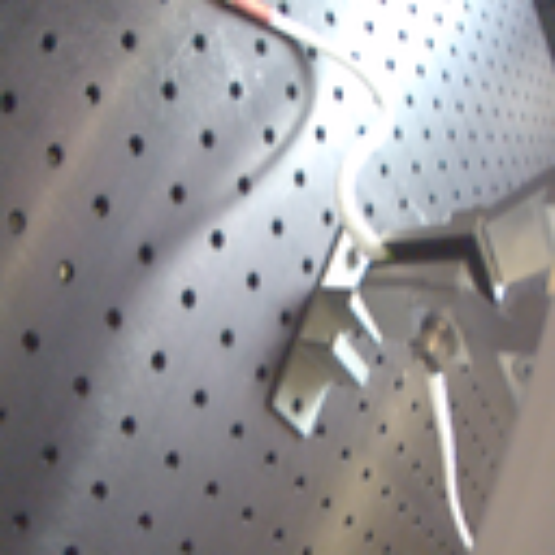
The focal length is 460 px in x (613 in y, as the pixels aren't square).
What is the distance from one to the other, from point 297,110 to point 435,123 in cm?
13.3

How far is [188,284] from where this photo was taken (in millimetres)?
196

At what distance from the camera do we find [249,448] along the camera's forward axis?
0.712 ft

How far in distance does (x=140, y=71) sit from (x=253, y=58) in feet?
0.20

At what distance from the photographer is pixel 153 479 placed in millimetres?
186

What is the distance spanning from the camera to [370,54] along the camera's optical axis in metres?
0.27

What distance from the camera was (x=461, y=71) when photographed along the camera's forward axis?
0.34 metres

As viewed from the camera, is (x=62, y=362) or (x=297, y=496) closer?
(x=62, y=362)

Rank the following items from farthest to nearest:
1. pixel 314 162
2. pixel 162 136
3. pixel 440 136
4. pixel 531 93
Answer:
pixel 531 93
pixel 440 136
pixel 314 162
pixel 162 136

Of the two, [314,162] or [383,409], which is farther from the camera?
[383,409]

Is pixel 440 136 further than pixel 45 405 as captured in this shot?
Yes

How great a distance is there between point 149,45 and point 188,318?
0.300 ft

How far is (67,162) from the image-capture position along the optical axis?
0.531 feet

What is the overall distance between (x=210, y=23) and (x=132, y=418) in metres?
0.14

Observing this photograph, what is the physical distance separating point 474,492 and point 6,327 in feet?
1.23

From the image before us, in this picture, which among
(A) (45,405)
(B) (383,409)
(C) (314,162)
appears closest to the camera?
(A) (45,405)

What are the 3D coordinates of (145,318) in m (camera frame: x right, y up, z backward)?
(-0.057, -0.012, -0.184)

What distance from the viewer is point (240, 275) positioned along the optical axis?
213 mm

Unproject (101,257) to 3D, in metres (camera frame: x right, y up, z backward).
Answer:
(-0.071, 0.007, -0.172)

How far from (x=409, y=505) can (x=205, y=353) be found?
0.19 metres

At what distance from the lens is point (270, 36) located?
0.22 m

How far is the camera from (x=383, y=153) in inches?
10.82

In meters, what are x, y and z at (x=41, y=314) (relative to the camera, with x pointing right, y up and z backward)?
(-0.091, -0.009, -0.157)
